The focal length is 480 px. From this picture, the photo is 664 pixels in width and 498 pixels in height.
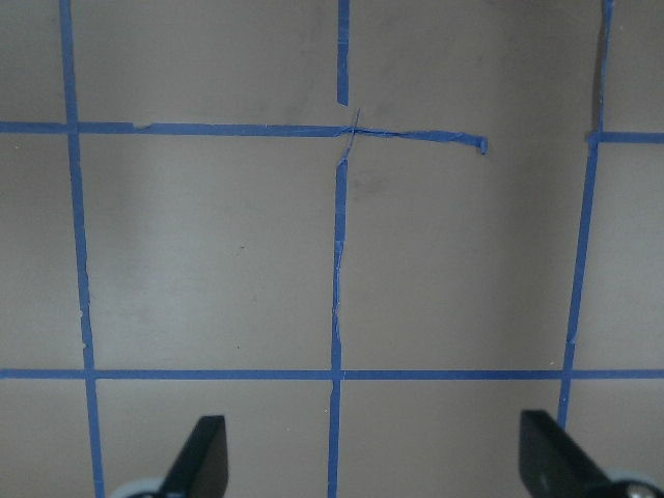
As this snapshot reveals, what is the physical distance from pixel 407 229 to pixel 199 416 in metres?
0.282

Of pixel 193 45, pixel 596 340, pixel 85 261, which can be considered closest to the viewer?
pixel 193 45

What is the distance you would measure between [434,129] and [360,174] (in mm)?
80

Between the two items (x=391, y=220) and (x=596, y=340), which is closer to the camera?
(x=391, y=220)

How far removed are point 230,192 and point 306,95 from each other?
11.3cm

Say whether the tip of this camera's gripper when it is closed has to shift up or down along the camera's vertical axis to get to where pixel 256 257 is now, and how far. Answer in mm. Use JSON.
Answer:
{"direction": "up", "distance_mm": 51}

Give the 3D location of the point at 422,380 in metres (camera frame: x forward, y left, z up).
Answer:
(0.492, -0.091, -0.132)

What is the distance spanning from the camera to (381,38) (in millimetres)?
431

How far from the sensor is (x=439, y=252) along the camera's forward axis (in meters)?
0.468

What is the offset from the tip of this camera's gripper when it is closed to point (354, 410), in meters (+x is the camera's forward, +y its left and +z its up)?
(0.335, -0.009, -0.106)

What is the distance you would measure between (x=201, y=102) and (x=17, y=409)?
35.8cm

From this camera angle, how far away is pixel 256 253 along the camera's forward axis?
1.516 ft

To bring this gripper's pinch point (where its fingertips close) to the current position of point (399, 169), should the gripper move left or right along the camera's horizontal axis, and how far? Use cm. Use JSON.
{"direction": "right", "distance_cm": 5.0}

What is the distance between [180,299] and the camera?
46.8 centimetres

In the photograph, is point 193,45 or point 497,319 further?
point 497,319

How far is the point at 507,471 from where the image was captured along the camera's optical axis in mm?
515

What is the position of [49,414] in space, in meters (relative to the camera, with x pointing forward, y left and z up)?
(0.484, 0.287, -0.165)

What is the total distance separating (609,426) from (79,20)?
0.651 metres

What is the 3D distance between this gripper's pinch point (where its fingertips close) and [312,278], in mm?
312

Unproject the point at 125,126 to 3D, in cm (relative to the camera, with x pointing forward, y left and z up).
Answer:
(43.6, 18.9, 11.3)

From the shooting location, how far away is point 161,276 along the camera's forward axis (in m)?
0.463

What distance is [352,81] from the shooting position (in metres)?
0.436

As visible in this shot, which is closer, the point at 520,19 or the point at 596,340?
the point at 520,19

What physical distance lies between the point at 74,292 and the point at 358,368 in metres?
0.287

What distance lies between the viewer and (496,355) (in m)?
0.490

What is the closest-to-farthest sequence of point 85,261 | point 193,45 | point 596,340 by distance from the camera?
1. point 193,45
2. point 85,261
3. point 596,340

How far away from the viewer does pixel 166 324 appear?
47.2 centimetres
